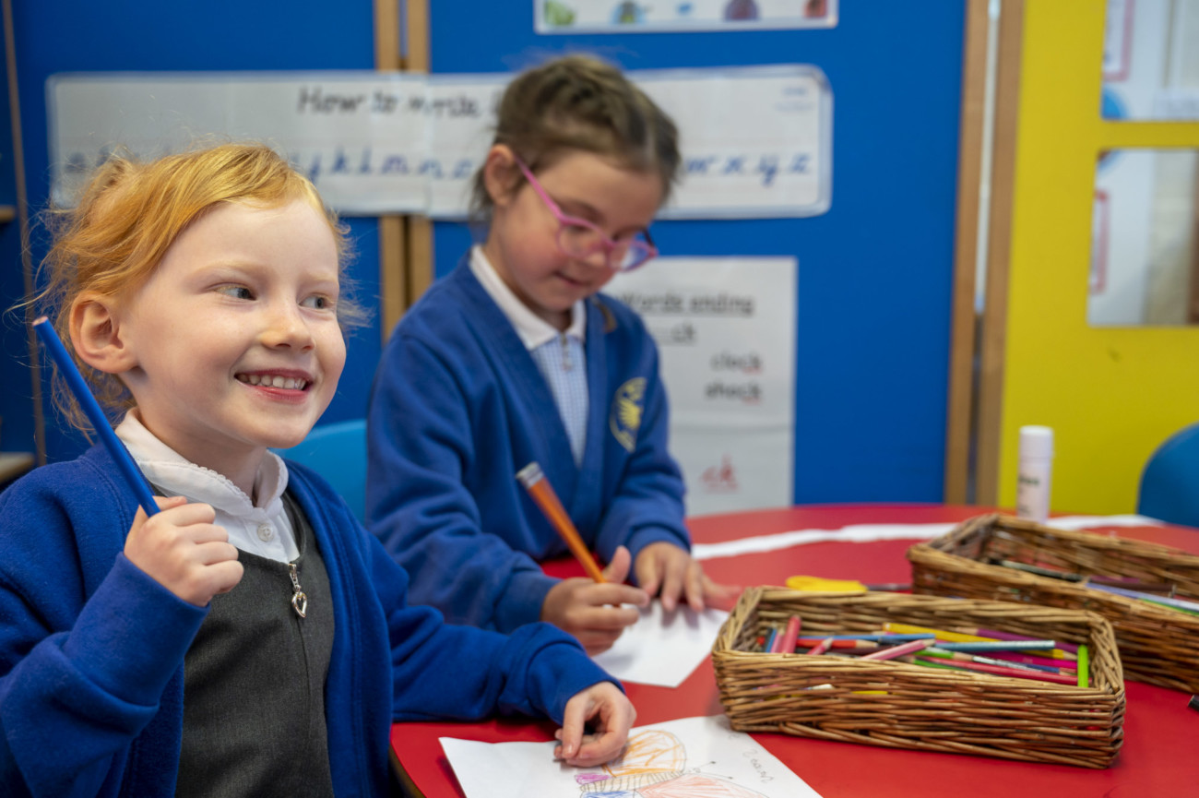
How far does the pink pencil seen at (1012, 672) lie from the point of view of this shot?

96.6 cm

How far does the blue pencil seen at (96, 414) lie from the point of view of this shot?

76.0 cm

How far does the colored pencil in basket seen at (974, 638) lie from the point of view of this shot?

102.7 cm

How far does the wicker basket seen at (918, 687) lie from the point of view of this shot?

92.2 cm

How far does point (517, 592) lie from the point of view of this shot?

114.9 cm

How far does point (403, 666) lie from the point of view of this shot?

102.2 cm

